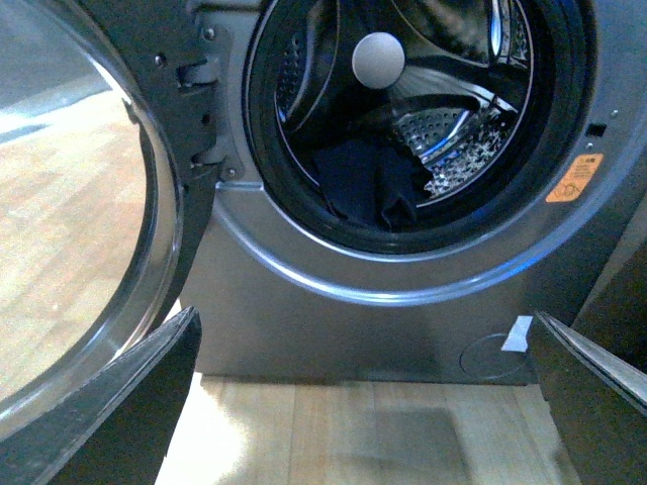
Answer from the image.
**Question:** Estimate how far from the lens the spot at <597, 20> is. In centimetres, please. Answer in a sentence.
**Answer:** The distance from the camera to the spot at <597, 20> is 37.1 centimetres.

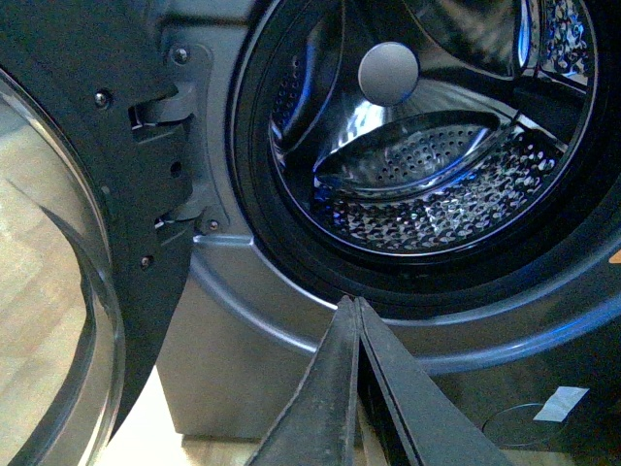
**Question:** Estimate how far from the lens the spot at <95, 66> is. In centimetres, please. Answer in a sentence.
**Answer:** The distance from the camera to the spot at <95, 66> is 20.3 centimetres.

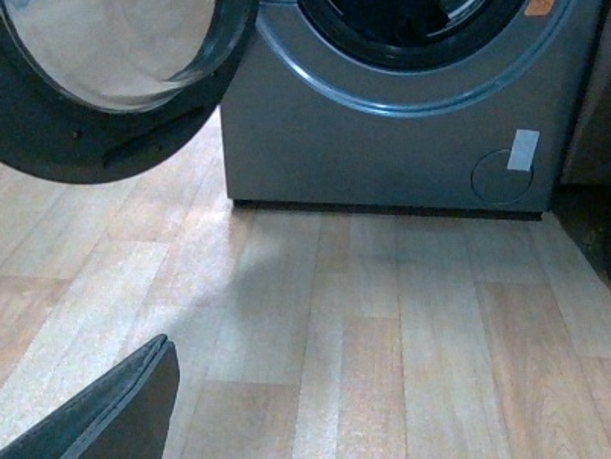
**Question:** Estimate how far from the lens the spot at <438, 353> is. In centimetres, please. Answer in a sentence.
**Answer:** The distance from the camera to the spot at <438, 353> is 84.8 centimetres.

